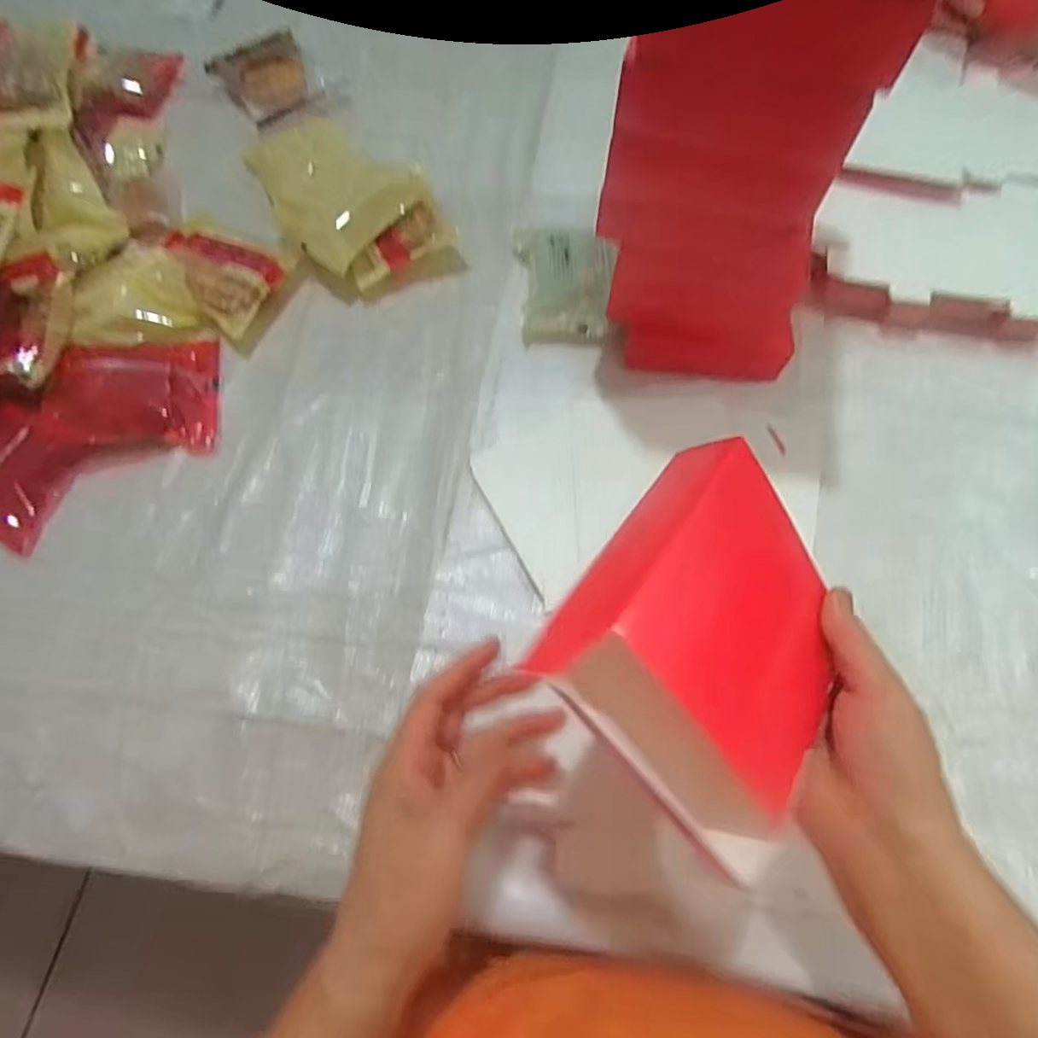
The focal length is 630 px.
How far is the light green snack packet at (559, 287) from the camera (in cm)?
55.9
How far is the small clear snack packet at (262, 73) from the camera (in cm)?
66.3
